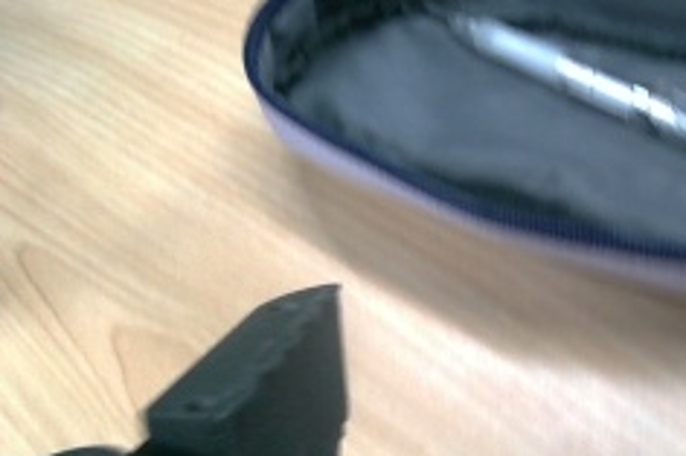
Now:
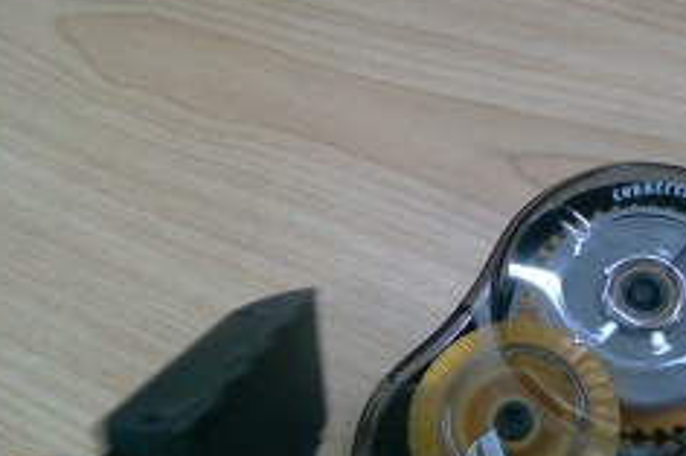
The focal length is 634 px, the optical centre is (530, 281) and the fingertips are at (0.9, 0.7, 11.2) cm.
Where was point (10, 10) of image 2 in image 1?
[84, 308]
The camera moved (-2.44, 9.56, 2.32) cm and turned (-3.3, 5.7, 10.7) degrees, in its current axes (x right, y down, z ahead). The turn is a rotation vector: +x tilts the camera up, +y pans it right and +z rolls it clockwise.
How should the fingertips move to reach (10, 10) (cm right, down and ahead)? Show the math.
Same point in image 1: (84, 308)
Lens distortion: small
Without the rotation = (84, 308) rotated by (3.3, -5.7, -10.7) degrees = (-4, 367)
Shift in y = 367 - 10 = 357 px
Pixels from centre = 367 - 281 = 86 px
Depth = (focal length × move down - pixels from centre × move ahead) / shift = (634 × 9.56 - 86 × 2.32) / 357 = (6061.04 - 199.52) / 357 = 5861.52 / 357 = 16.4 cm
Right of the camera ≈ -13.6 cm
Down from the camera ≈ -7.1 cm
From the fingertips = (right, down, depth) - fingertips = (-13.6, -7.1, 16.4) - (0.9, 0.7, 11.2) = (-14.5, -7.8, 5.2) cm
Would closing now pinch that exact spot? no
